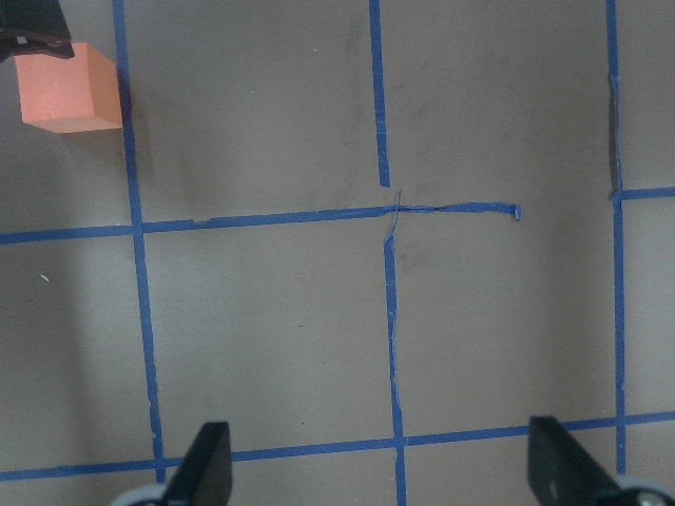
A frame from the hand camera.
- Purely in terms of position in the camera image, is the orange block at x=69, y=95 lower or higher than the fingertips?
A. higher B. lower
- A
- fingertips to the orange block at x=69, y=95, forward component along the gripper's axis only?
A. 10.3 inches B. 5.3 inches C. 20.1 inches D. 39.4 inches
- A
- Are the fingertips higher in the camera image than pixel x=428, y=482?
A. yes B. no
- A
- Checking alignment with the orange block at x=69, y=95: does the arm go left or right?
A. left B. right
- A
